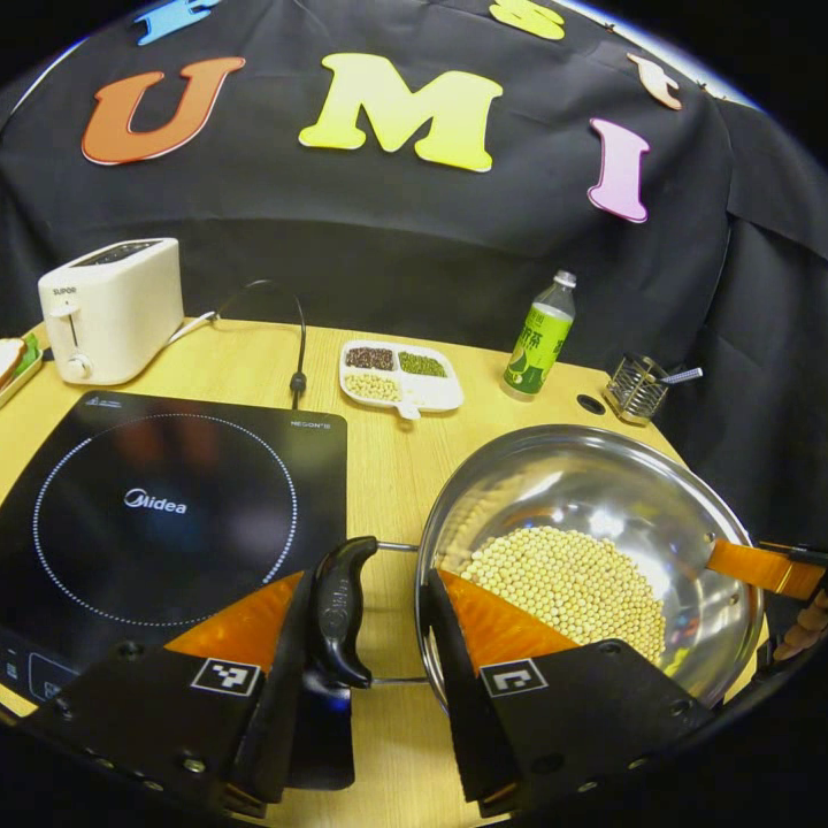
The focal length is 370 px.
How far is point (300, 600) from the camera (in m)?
0.110
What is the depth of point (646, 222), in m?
0.512
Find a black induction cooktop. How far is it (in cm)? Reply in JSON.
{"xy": [171, 507], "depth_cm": 20.1}
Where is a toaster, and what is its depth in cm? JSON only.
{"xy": [110, 294], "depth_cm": 27.1}
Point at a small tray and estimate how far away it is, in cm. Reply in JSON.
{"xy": [432, 392], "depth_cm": 40.9}
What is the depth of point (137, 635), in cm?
12.6
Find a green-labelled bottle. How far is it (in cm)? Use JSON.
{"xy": [550, 317], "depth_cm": 38.0}
